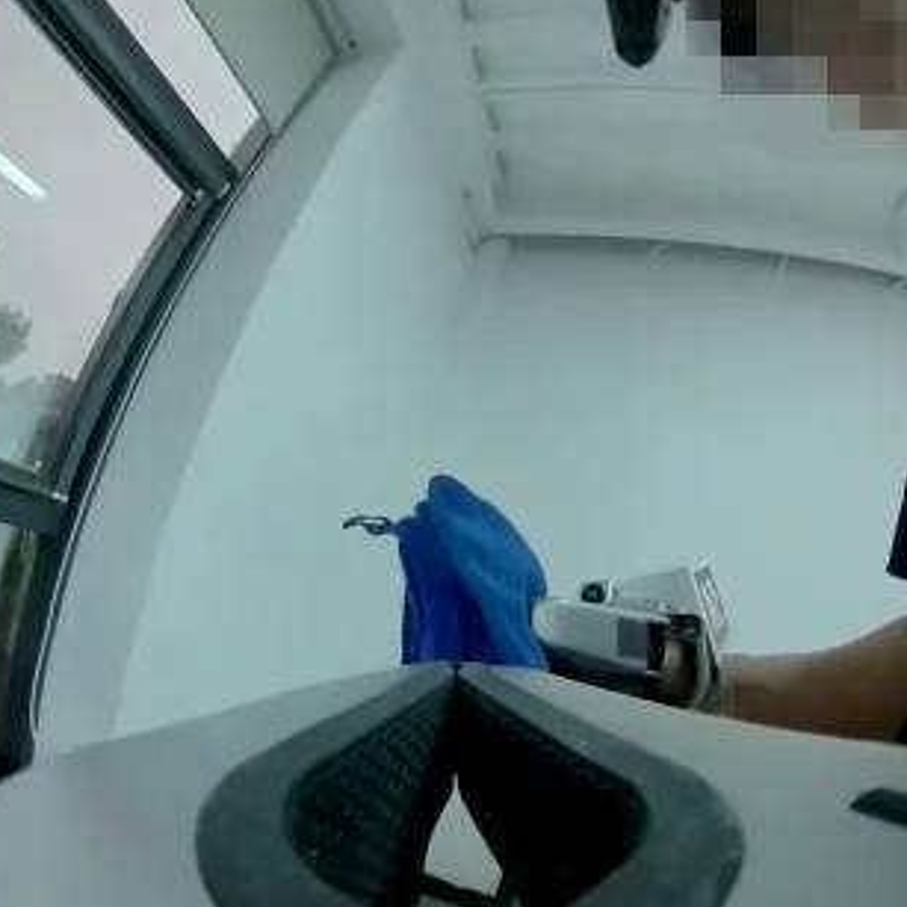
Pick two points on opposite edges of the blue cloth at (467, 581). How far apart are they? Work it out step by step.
Real size ~ 6.8 cm
Edges: (404, 607), (533, 555)
Apparent size = sqrt((533 - 404)**2 + (607 - 555)**2) = 139 px
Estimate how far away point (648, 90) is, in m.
1.299
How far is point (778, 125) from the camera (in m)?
1.214
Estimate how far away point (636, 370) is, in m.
1.567
